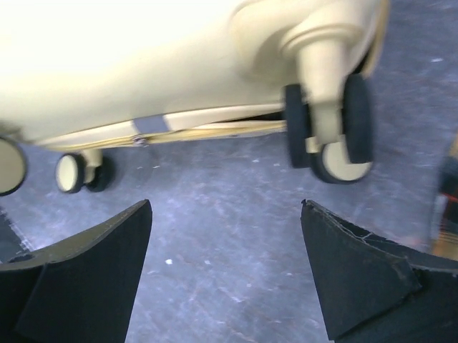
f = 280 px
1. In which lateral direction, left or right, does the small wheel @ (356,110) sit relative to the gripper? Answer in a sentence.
Relative to the gripper, the small wheel @ (356,110) is on the right.
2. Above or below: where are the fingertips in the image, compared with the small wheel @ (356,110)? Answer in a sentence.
In the image, the fingertips are below the small wheel @ (356,110).
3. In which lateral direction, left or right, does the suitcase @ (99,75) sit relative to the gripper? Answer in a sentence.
Relative to the gripper, the suitcase @ (99,75) is on the left.
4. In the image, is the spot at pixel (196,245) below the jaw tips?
Yes.
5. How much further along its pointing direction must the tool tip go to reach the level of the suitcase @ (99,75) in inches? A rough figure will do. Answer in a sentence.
Only counting the approach direction, the suitcase @ (99,75) is forward of the fingertip plane by 3 inches.
